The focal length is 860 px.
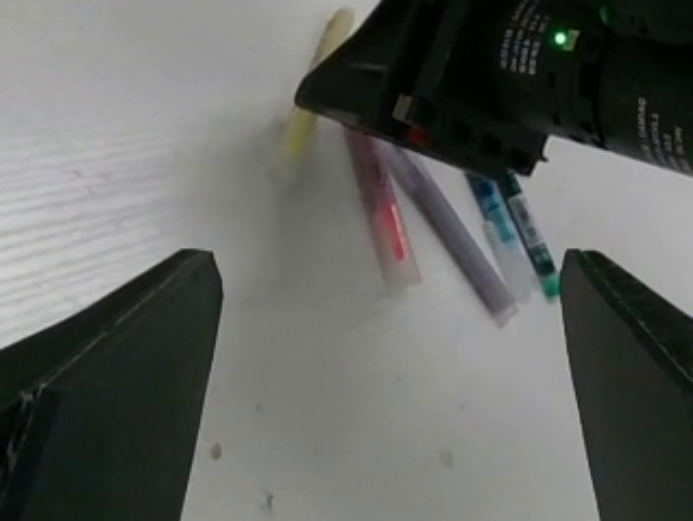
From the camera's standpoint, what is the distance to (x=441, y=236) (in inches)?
16.87

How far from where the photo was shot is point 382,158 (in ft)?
1.383

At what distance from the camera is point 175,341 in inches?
5.06

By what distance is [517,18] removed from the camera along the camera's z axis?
289 millimetres

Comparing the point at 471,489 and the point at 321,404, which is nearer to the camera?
the point at 321,404

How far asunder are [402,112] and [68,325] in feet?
0.703

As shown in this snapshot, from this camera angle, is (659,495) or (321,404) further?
(321,404)

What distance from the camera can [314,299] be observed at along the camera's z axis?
370 millimetres

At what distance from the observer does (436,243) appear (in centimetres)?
42.5

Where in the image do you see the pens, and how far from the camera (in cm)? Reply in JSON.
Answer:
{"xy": [447, 238], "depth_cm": 42.6}

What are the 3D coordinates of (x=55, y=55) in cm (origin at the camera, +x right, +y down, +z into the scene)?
(-11.5, -8.2, 34.2)

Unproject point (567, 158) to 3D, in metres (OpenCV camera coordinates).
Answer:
(0.138, -0.064, 0.520)

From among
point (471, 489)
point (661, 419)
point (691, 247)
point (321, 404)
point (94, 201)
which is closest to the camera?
point (661, 419)

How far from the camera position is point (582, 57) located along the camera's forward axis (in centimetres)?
26.8

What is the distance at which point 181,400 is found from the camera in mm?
132

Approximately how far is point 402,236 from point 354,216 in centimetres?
2.5

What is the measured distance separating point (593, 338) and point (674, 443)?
0.038 meters
